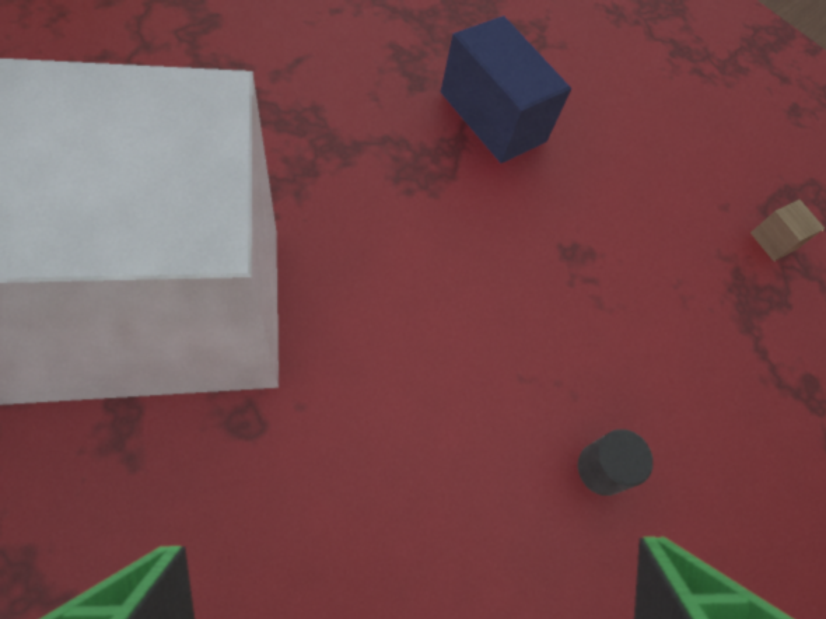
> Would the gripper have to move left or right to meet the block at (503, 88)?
To center on the block at (503, 88), the arm must translate right.
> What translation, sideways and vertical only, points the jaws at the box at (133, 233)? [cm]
The horizontal and vertical correction to target the box at (133, 233) is 7.3 cm to the left and 5.7 cm up.
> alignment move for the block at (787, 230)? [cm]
The end effector points straight at the block at (787, 230) after shifting 17.6 cm to the right and 5.1 cm up.
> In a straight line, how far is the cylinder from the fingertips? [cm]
Right now, the cylinder is 13.2 cm from the gripper tips.
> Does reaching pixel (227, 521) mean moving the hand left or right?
Horizontally, pixel (227, 521) is offset from the gripper to the left.
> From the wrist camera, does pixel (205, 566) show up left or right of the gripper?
With respect to the fingers, pixel (205, 566) is located on the left.
